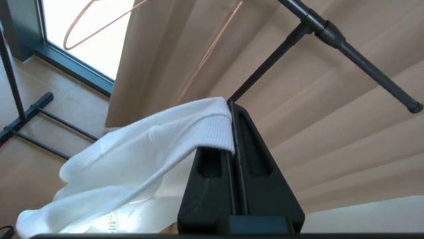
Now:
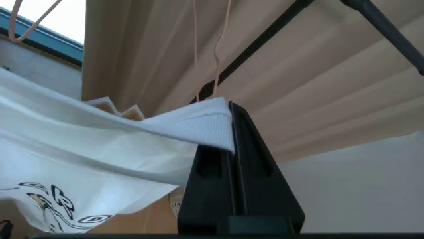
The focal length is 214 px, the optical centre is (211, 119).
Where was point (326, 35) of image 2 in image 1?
[326, 79]
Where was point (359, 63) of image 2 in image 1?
[361, 107]
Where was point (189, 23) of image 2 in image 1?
[204, 63]
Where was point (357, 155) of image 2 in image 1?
[375, 211]
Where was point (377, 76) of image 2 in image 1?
[382, 121]
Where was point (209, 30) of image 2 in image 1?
[221, 70]
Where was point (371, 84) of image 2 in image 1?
[378, 130]
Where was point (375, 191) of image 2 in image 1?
out of view
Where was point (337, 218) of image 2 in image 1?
out of view
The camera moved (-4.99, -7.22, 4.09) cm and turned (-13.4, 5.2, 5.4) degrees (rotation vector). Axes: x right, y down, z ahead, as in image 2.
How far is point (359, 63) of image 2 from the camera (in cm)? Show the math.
Same point in image 1: (361, 107)
Lens distortion: small
Without the rotation = (361, 107) rotated by (13.4, -5.2, -5.4) degrees = (336, 44)
Parallax in x = 336 - 359 = -23 px
Pixels from centre = 336 - 211 = 125 px
Depth = (focal length · move right - pixels from centre · move ahead) / parallax = (214 · (-4.99) - 125 · 4.09) / (-23) = (-1067.86 - 511.25) / (-23) = -1579.11 / (-23) = 68.7 cm
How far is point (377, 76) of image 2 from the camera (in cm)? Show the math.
Same point in image 1: (382, 121)
Lens distortion: small
Without the rotation = (382, 121) rotated by (13.4, -5.2, -5.4) degrees = (354, 57)
Parallax in x = 354 - 377 = -23 px
Pixels from centre = 354 - 211 = 143 px
Depth = (focal length · move right - pixels from centre · move ahead) / parallax = (214 · (-4.99) - 143 · 4.09) / (-23) = (-1067.86 - 584.87) / (-23) = -1652.73 / (-23) = 71.9 cm
